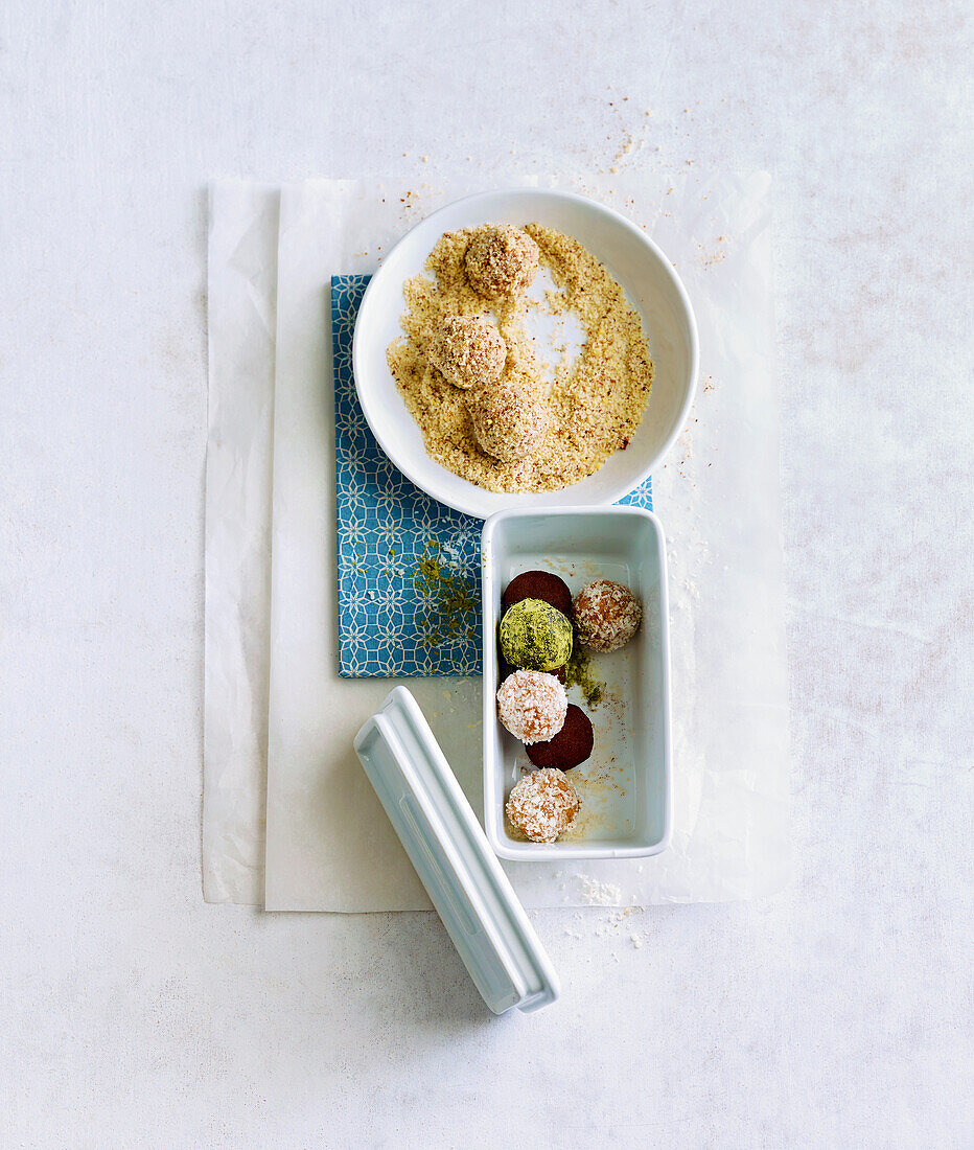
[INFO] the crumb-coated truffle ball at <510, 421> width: 34 mm.
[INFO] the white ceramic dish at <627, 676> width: 79 mm.
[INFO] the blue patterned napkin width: 144 mm.
